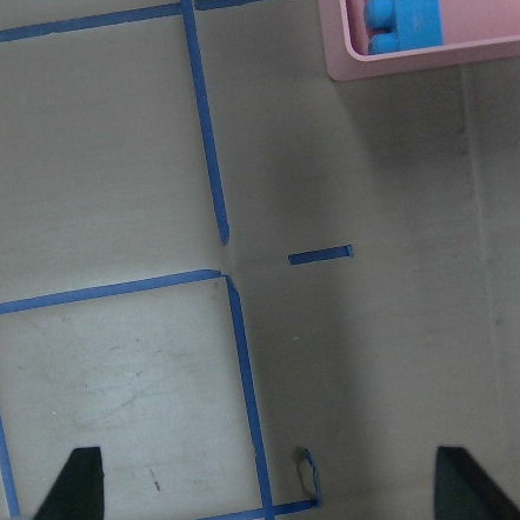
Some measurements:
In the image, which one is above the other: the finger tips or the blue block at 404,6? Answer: the blue block at 404,6
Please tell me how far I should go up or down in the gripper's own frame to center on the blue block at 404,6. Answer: up: 23.5cm
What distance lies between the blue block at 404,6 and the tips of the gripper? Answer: ~42.3cm
